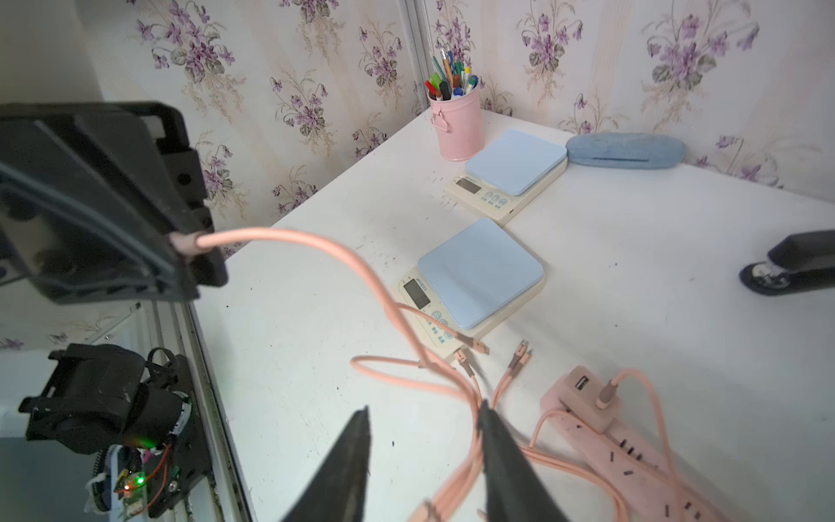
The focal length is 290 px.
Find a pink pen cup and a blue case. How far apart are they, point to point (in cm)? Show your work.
Pink pen cup: pixel (456, 115), depth ≈ 51.6 cm
Blue case: pixel (610, 149), depth ≈ 45.1 cm
Gap across the image ≈ 24.1 cm
Depth gap = 51.6 − 45.1 = 6.5 cm
Straight-line distance = √(gap across the image² + depth gap²) = √(24.1² + 6.5²) = 25.0 cm
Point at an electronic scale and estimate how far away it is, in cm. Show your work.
Location: (520, 164)
Edges: (469, 207), (544, 140)
Apparent size = √((544 − 469)² + (207 − 140)²) = 101 px
True size ≈ 17.3 cm
Depth = focal length × true size / apparent size = 290 × 17.3 / 101 = 49.7 cm
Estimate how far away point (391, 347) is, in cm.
38.6
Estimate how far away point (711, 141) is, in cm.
42.8
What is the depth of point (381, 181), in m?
0.61
